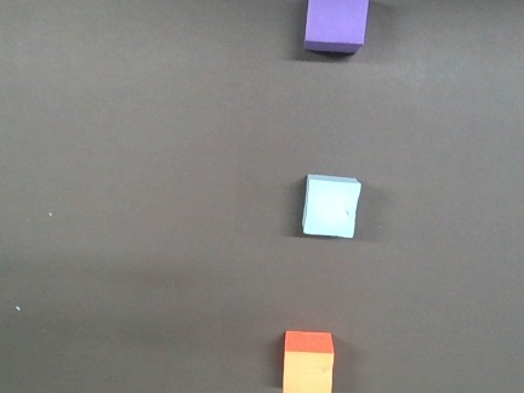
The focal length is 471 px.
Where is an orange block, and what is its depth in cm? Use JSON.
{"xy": [309, 365], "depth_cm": 57.6}
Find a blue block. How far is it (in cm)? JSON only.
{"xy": [330, 208], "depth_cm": 54.5}
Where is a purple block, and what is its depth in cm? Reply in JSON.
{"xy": [338, 16], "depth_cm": 48.2}
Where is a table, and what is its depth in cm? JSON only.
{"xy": [38, 196], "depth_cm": 62.3}
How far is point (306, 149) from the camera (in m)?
0.576
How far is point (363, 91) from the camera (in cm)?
55.3
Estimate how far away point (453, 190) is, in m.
0.569
